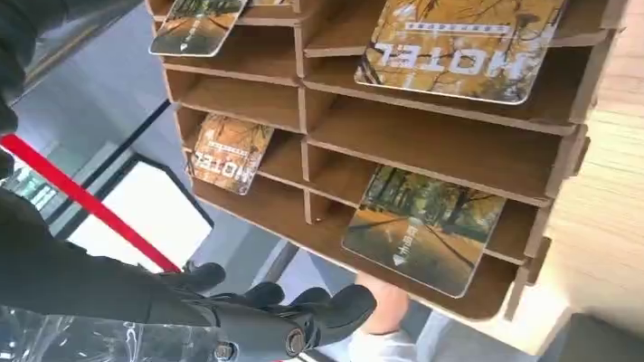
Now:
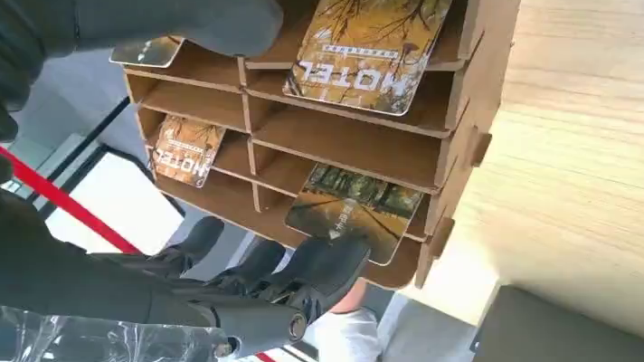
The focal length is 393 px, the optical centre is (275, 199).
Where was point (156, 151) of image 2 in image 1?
[194, 154]
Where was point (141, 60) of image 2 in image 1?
[183, 50]
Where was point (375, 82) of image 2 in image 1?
[479, 64]
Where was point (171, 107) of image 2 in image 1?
[214, 105]
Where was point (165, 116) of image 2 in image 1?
[205, 116]
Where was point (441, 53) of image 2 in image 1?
[572, 25]
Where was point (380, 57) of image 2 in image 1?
[484, 33]
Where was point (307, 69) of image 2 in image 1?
[385, 52]
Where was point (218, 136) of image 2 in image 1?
[265, 137]
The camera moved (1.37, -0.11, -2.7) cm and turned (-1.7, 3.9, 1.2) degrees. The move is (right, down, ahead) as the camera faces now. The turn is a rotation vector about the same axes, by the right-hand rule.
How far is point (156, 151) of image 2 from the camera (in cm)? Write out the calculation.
In image 1: (194, 154)
Lens distortion: small
Without the rotation = (194, 154) rotated by (1.7, -3.9, -1.2) degrees = (164, 143)
Parallax in x = 164 − 156 = 8 px, too small to triangulate
Depth by eye ≈ 25.4 cm
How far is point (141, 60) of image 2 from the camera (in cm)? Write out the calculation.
In image 1: (183, 50)
Lens distortion: small
Without the rotation = (183, 50) rotated by (1.7, -3.9, -1.2) degrees = (150, 36)
Parallax in y = 36 − 60 = -24 px
Pixels from centre = 36 − 199 = -163 px
Depth = (focal length × move down − pixels from centre × move ahead) ÷ parallax = (393 × (-0.11) − (-163) × (-2.7)) ÷ (-24) = (-43.23 − 440.1) ÷ (-24) = -483.33 ÷ (-24) = 20.1 cm
